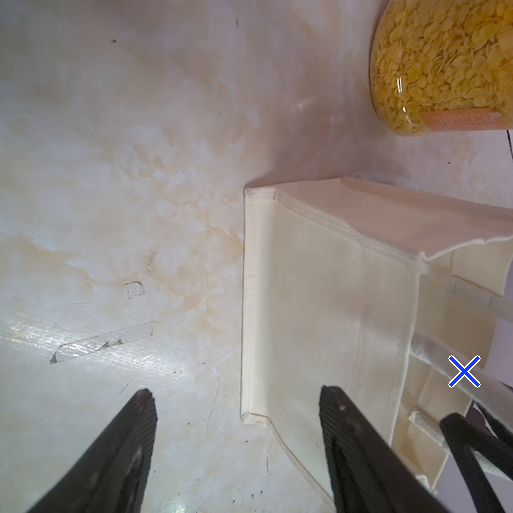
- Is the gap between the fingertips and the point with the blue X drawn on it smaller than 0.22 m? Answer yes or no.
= yes
